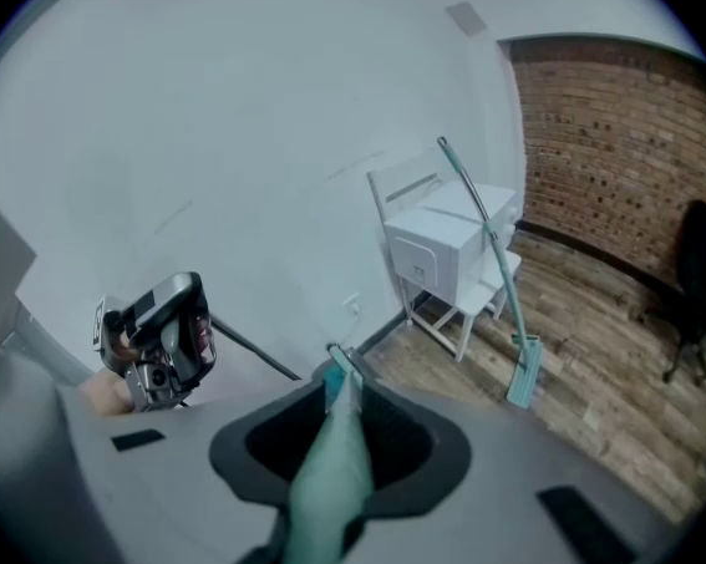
camera depth of the point at (405, 329): 1099 millimeters
farther from viewpoint the point at (244, 268) vs the white wall at (257, 150): the point at (244, 268)
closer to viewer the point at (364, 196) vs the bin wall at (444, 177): not visible
